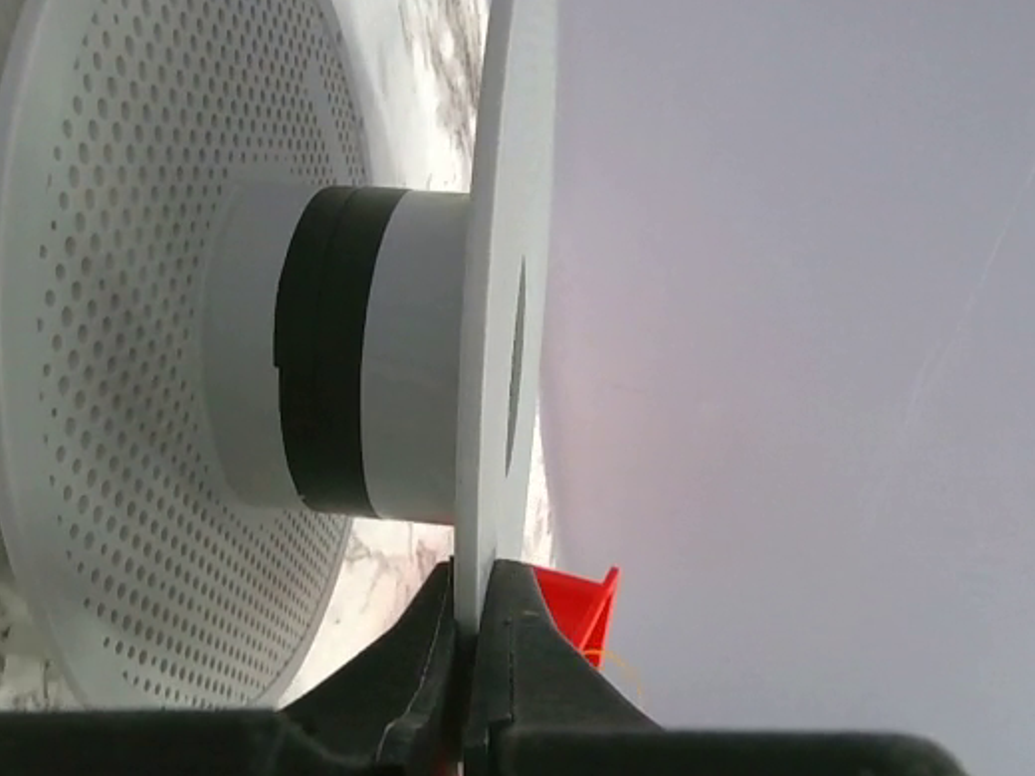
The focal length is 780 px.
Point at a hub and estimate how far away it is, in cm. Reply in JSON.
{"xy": [341, 347], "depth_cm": 14.9}
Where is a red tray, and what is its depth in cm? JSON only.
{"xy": [574, 605], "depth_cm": 46.4}
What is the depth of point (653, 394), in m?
0.52
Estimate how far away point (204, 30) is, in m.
0.14
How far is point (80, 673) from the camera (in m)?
0.13
